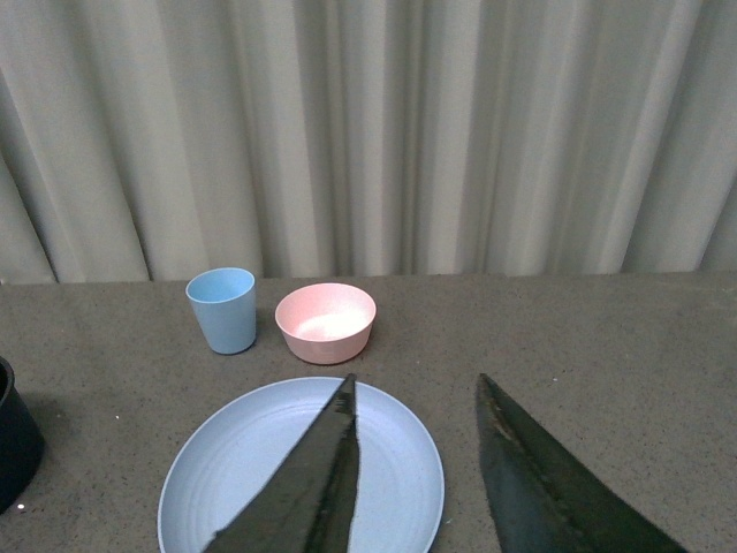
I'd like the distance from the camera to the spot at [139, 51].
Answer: That's 0.54 meters.
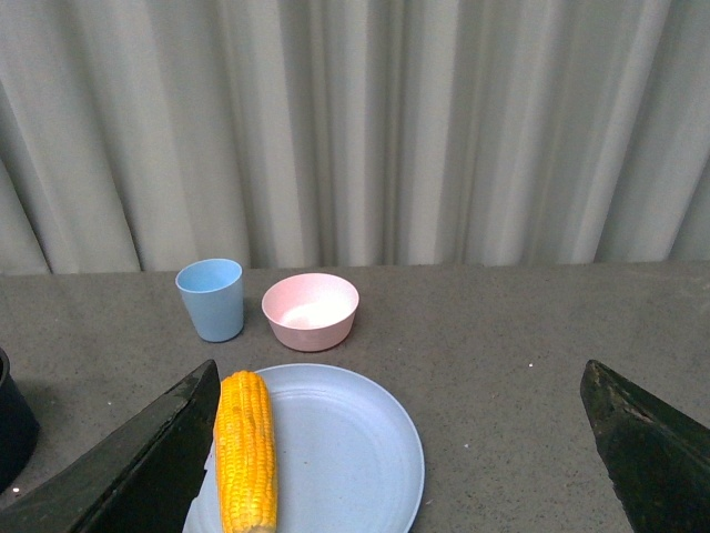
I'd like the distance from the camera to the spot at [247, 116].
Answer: That's 0.61 meters.
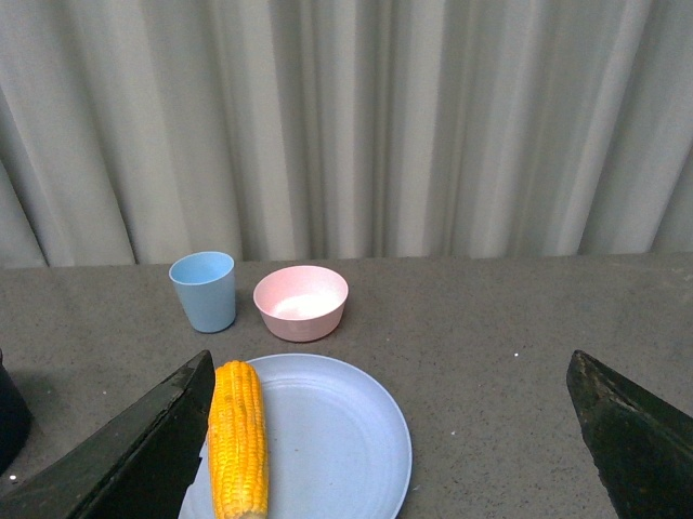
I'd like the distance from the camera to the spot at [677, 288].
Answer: That's 0.62 meters.
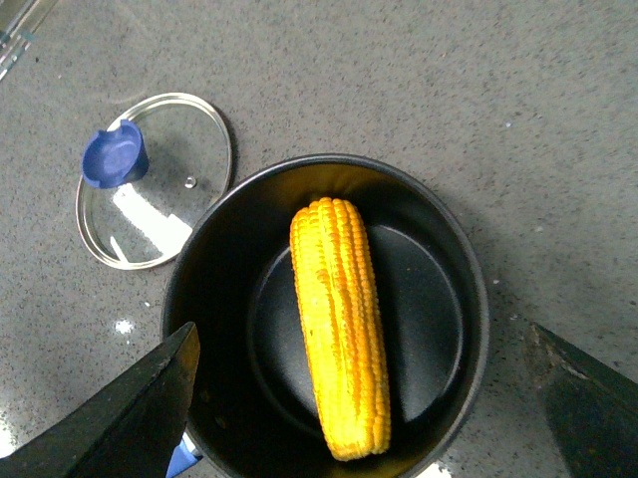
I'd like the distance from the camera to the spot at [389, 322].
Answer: That's 0.26 meters.
